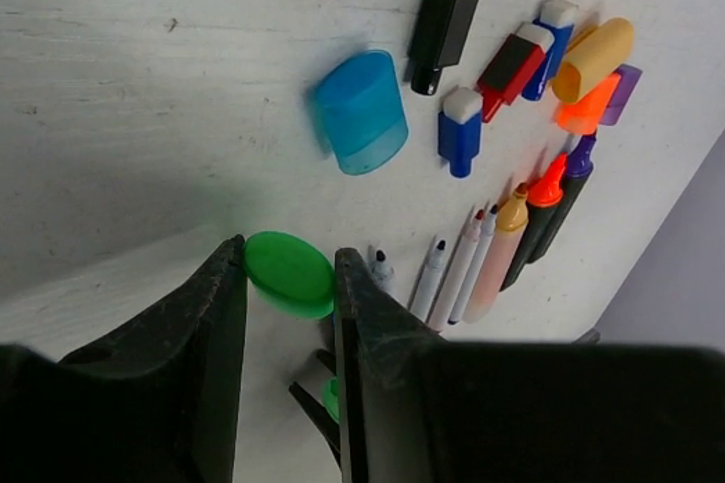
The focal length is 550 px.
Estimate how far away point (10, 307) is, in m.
0.131
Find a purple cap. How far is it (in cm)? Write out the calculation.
Position in the image: (626, 87)
Endpoints: (603, 123), (631, 66)
Size in pixels = √((631 - 603)² + (123 - 66)²) = 64 px
Actual size ≈ 3.1 cm
Depth = focal length · actual size / size in pixels = 550 · 3.1 / 64 = 26.6 cm
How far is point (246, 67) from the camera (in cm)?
13.8
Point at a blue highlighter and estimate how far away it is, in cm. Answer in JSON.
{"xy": [559, 11], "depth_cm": 20.7}
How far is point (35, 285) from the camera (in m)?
0.132
